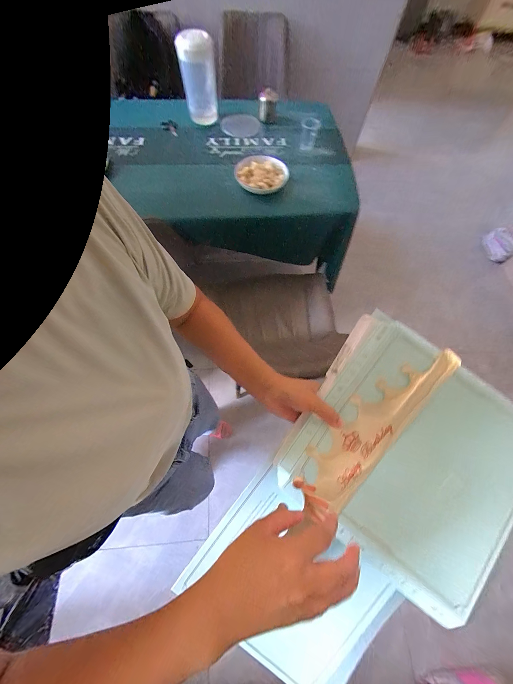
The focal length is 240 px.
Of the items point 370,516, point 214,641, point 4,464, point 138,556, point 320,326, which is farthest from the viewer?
point 138,556

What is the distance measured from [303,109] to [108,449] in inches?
55.95

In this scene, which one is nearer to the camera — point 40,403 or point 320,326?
point 40,403

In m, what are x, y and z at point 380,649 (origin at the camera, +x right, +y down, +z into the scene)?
(0.525, 1.300, 1.028)

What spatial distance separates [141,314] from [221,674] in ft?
4.953

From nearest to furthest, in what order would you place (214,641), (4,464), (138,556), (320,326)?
1. (4,464)
2. (214,641)
3. (320,326)
4. (138,556)

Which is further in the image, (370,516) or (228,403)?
(228,403)

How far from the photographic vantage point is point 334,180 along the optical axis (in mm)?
995

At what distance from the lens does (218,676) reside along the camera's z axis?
0.954 metres

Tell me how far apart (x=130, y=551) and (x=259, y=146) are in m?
1.815

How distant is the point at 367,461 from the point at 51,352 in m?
0.375

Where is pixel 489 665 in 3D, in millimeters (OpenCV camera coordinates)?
(1070, 1488, 1118)

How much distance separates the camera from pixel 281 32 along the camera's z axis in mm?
1069

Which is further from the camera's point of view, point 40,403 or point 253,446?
point 253,446

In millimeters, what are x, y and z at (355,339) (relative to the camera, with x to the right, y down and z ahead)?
(154, -4, 377)

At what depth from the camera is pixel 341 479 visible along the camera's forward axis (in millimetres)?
325

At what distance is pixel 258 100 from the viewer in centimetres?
100.7

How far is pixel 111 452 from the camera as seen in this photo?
0.218 meters

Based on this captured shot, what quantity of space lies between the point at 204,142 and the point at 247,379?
1.173 metres

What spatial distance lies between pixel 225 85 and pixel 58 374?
65.21 inches

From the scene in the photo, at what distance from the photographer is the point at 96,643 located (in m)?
0.208

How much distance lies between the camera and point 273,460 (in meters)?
0.345

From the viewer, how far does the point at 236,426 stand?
1.344m
